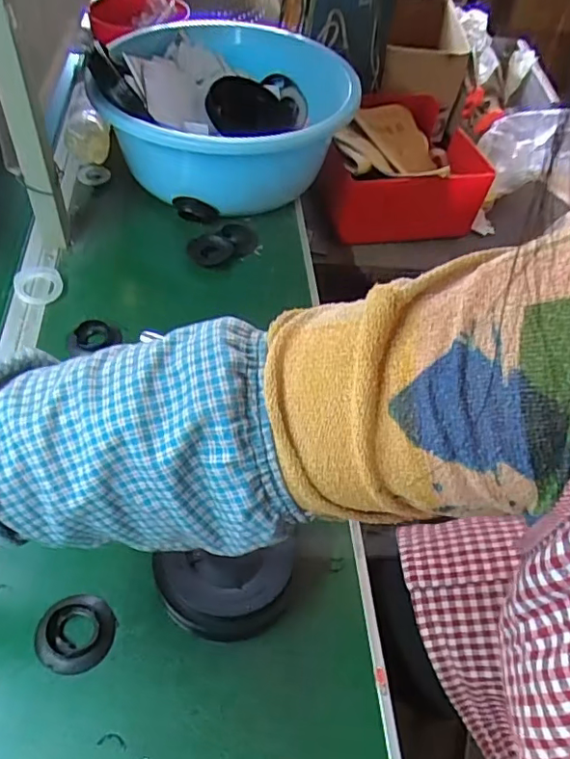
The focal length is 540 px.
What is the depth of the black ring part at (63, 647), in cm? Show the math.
Endpoints: (34, 634), (115, 634)
Actual span ≈ 6.6 cm
Apparent span = 115 − 34 = 81 px
Depth = focal length × actual span / apparent span = 540 × 6.6 / 81 = 44.0 cm
